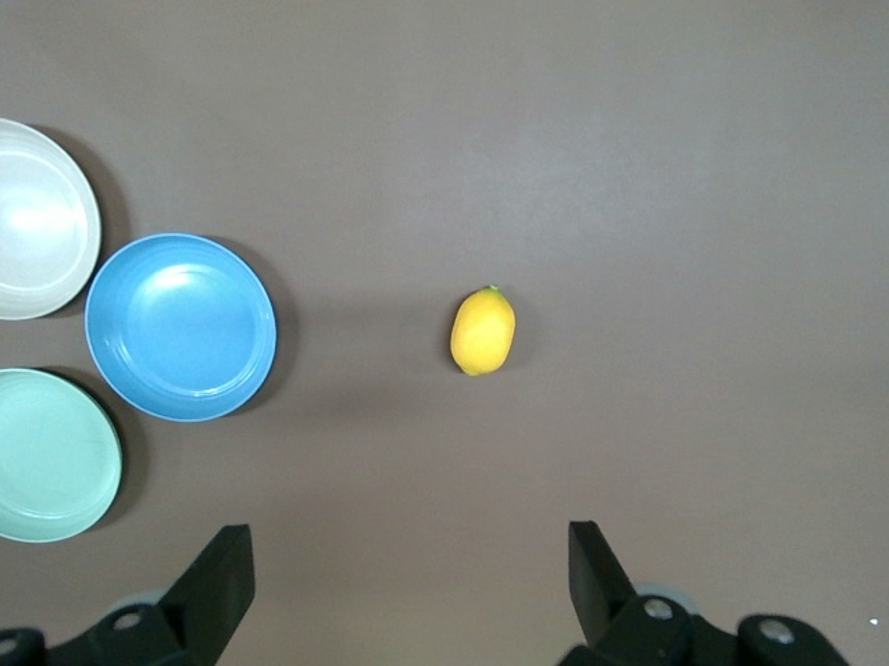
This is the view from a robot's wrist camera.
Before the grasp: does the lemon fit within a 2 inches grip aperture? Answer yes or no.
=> No
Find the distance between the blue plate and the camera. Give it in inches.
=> 22.5 inches
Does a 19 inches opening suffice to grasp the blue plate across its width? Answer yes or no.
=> Yes
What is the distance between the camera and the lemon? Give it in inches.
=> 19.6 inches
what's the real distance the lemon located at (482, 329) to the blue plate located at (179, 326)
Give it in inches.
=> 12.9 inches
